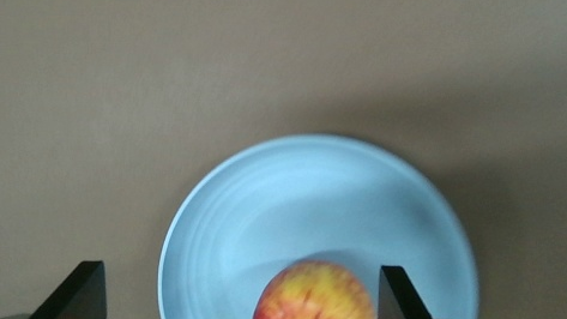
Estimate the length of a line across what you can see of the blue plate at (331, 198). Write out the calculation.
Actual size ≈ 19.5 cm
Opposite edges: (160, 315), (446, 203)
Size in the image = √((446 − 160)² + (315 − 203)²) = 307 px
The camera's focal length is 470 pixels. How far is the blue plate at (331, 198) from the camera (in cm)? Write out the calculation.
Depth = focal length × actual size ÷ size in the image = 470 × 19.5 ÷ 307 = 29.9 cm
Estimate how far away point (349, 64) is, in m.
0.309
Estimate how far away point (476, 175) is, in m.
0.303
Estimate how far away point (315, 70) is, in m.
0.312
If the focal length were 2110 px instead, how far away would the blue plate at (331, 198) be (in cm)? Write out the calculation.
Depth = focal length × actual size ÷ size in the image = 2110 × 19.5 ÷ 307 = 134.0 cm
